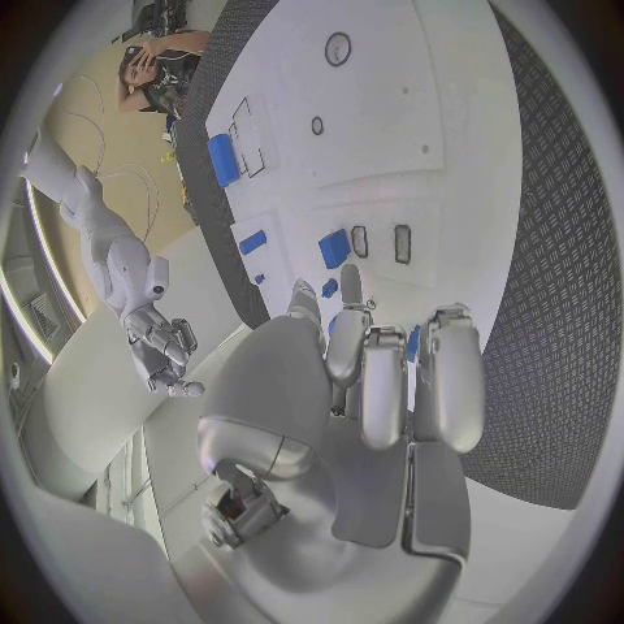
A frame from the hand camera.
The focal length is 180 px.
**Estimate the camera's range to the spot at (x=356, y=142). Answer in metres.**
About 0.098 m.

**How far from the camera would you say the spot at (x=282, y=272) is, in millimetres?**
Looks like 248 mm.

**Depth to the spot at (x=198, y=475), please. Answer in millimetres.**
775 mm or so.

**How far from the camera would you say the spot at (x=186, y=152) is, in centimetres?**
Depth: 33.4 cm.

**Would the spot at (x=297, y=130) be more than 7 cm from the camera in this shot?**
yes

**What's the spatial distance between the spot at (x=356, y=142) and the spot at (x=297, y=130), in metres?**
Close to 0.062 m.

